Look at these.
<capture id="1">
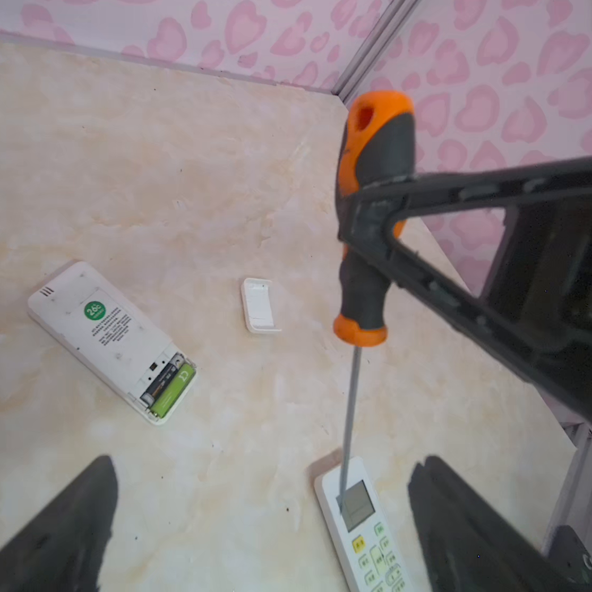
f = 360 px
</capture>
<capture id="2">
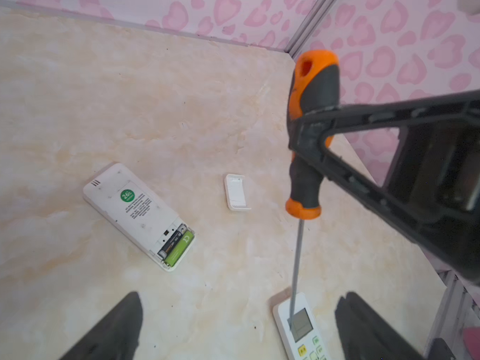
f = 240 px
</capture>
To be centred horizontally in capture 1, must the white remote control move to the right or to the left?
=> right
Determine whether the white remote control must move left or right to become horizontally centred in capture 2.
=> right
